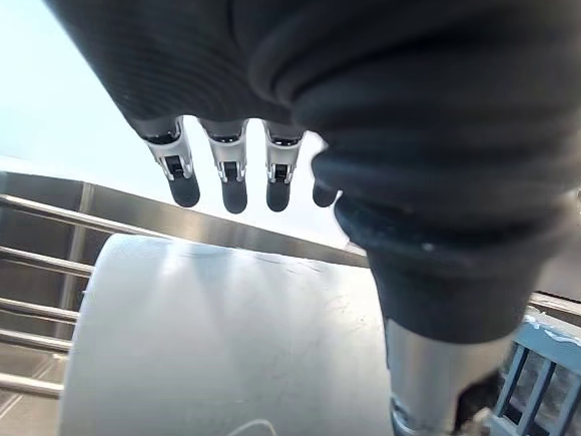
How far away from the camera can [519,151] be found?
0.05 m

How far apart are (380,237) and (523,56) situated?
36 mm

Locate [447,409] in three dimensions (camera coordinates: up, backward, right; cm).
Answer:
(-4.6, -7.2, 3.8)

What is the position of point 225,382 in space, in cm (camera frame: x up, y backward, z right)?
(-4.5, -8.4, -1.8)

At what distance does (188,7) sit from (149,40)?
1.4 cm

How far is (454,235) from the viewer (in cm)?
5.4

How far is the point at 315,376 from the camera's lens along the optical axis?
90mm

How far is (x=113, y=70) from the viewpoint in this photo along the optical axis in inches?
3.06

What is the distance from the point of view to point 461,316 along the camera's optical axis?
0.197ft

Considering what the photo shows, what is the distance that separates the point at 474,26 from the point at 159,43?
61mm

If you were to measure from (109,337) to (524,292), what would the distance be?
103 mm

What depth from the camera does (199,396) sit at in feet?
0.27

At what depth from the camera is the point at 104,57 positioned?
0.07 meters

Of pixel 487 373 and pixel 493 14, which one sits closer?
pixel 493 14

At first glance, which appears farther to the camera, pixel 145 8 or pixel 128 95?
pixel 128 95

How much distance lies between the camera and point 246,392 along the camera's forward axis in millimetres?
84

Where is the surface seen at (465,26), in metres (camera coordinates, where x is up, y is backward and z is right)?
(0.027, -0.043, 0.025)

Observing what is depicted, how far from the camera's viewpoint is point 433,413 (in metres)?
0.07

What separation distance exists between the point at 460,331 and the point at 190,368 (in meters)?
0.07

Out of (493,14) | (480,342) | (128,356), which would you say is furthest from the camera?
(128,356)

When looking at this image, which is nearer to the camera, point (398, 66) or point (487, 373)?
point (398, 66)

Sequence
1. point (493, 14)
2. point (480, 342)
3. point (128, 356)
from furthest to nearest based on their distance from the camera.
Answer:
point (128, 356) → point (480, 342) → point (493, 14)
